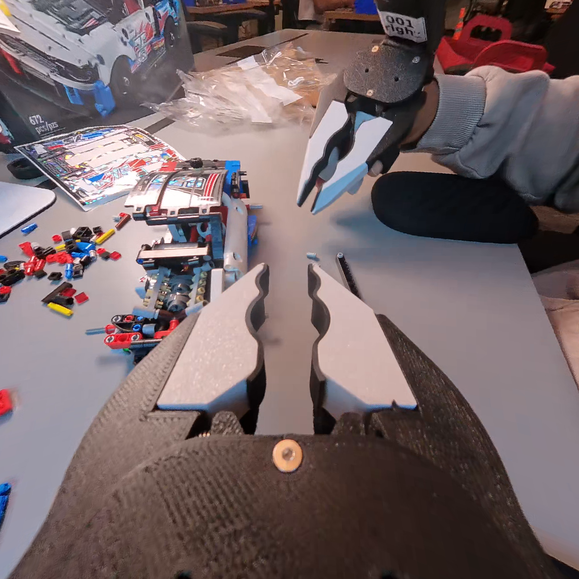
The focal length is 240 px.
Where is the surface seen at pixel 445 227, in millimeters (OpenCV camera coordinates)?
(176, -69, 273)

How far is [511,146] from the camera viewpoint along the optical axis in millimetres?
271

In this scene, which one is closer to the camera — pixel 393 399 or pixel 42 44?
pixel 393 399

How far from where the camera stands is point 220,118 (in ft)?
1.51

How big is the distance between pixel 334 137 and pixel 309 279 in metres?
0.18

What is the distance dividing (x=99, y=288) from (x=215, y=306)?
0.637 ft

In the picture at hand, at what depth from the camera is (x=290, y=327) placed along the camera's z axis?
0.670 feet

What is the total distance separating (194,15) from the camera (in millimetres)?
2178

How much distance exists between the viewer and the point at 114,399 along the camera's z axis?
0.06 m

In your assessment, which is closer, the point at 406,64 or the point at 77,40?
the point at 406,64

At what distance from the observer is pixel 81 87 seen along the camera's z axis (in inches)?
15.89

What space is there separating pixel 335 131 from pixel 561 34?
1255 mm

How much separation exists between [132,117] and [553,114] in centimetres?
65.9

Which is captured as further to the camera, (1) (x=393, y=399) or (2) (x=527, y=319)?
(2) (x=527, y=319)

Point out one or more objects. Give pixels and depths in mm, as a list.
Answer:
- shiny sticker sheet (100, 159): 347 mm
- grey sleeve (501, 125): 257 mm

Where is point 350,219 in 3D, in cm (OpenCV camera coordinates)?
(7.5, -8.7, 30.1)

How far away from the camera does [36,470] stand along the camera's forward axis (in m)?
0.14

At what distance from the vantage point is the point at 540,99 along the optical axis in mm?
246
